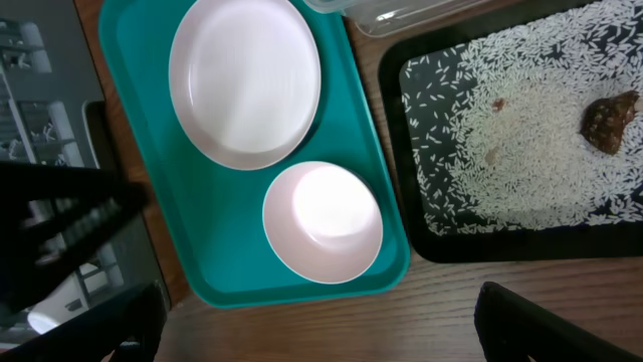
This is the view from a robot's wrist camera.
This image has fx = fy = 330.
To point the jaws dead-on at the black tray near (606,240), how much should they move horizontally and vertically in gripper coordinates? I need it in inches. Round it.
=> Right: 9 in, down: 3 in.
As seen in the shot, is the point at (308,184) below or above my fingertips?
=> Above.
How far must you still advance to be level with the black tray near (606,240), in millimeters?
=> Approximately 141 mm.
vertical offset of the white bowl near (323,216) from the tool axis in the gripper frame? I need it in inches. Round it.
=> Down: 4 in.
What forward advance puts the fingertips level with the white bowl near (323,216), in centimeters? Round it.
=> Approximately 23 cm.
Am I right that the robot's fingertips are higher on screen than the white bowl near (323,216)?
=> No.
